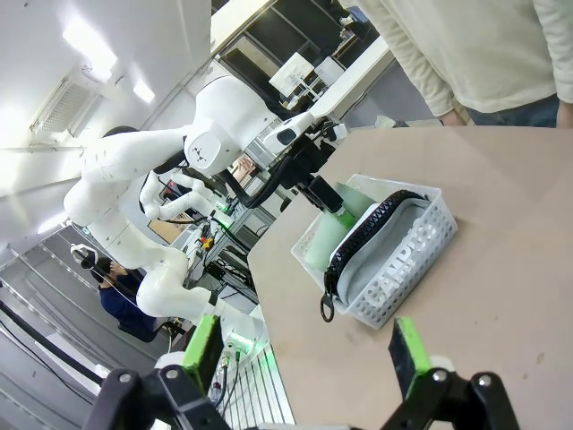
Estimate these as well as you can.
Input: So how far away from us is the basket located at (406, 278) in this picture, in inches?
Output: About 16.5 inches.
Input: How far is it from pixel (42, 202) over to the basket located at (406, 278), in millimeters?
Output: About 4176 millimeters.
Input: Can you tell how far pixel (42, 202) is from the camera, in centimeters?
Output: About 316.2 centimeters.
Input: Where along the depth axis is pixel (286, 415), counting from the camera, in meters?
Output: About 0.645 meters.
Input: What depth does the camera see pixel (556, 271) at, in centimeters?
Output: About 25.9 centimeters.
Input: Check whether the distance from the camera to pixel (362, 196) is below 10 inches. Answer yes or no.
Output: No.
